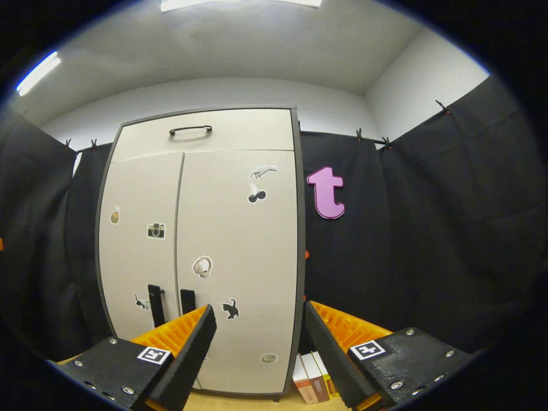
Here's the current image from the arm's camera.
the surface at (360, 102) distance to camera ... 1.97 metres
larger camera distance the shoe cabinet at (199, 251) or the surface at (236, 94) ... The surface at (236, 94)
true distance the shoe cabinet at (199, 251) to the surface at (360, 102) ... 2.59 metres
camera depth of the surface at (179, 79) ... 1.67 metres
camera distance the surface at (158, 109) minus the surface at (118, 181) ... 1.08 metres
